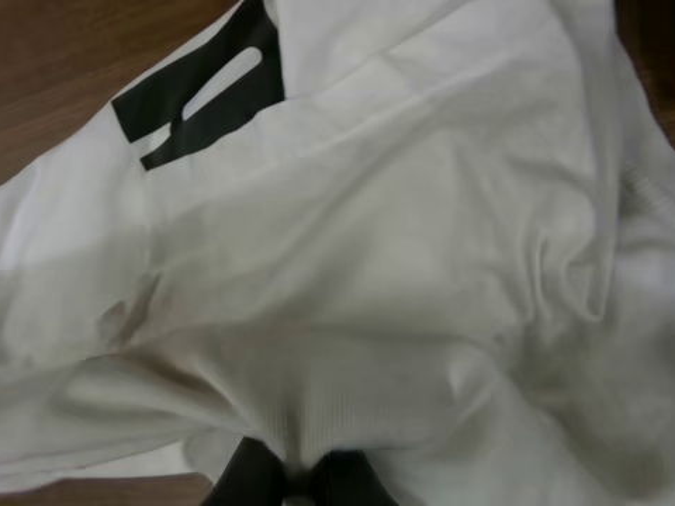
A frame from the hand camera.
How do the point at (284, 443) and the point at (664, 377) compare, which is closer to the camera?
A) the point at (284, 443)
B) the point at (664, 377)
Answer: A
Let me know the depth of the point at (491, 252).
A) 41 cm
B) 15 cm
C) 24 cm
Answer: B
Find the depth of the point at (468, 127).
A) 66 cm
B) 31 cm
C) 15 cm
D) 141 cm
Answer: C
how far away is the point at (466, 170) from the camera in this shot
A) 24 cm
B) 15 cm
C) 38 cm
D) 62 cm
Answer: B
